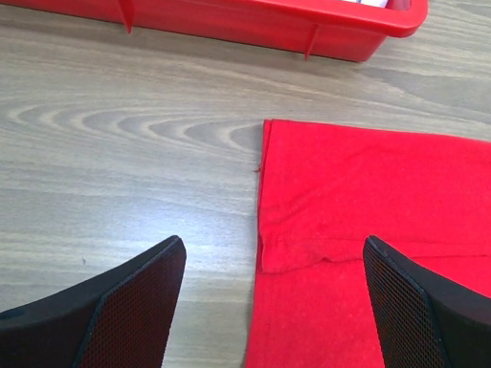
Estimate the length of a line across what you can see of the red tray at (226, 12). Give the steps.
Real size ≈ 28.2 cm
Endpoints: (60, 12), (426, 12)
Size in pixels = 426 - 60 = 366 px
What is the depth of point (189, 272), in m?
0.279
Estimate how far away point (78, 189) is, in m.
0.277
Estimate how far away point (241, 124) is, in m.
0.309
